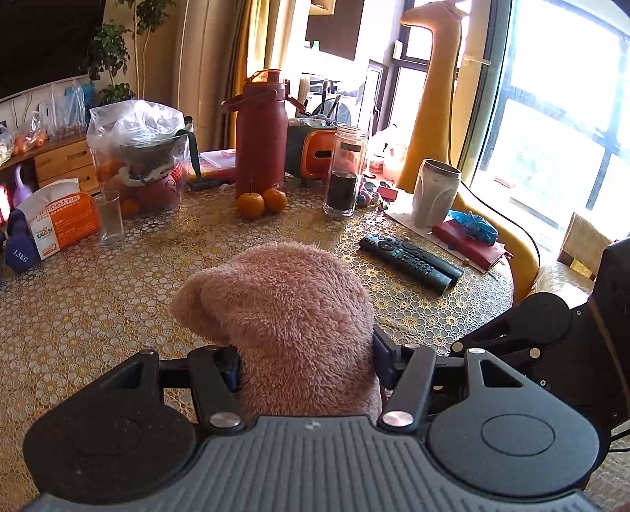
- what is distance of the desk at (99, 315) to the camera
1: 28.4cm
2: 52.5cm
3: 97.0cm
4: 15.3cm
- 1
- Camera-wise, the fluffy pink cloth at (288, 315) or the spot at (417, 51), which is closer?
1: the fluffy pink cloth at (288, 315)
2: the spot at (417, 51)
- 1
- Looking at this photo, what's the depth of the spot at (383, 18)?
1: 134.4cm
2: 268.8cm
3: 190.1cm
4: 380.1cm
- 3
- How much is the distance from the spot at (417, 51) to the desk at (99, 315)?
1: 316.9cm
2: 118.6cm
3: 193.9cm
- 1
